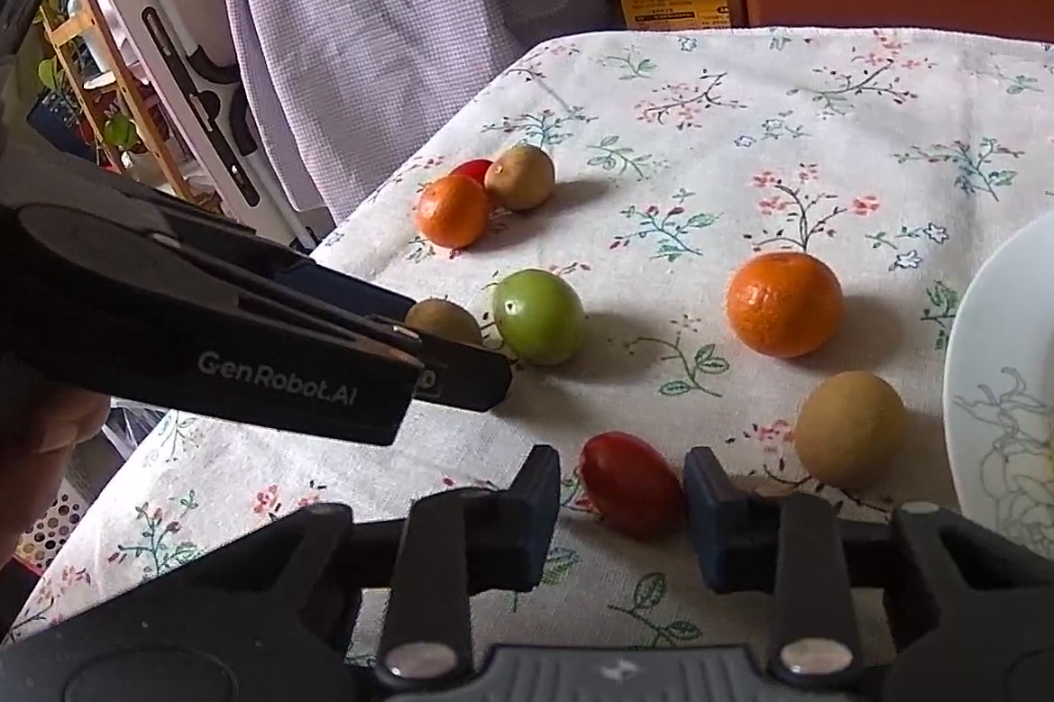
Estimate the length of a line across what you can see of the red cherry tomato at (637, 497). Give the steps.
Actual size ~ 3.0 cm
Opposite edges: (607, 431), (656, 539)
Size in pixels = sqrt((656 - 607)**2 + (539 - 431)**2) = 119 px
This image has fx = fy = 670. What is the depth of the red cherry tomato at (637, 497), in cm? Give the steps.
Depth = focal length * actual size / size in pixels = 670 * 3.0 / 119 = 16.9 cm
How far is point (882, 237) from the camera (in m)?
0.221
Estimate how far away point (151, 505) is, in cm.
18.8
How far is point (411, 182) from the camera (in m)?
0.310
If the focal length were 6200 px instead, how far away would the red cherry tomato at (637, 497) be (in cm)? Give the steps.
Depth = focal length * actual size / size in pixels = 6200 * 3.0 / 119 = 156.3 cm
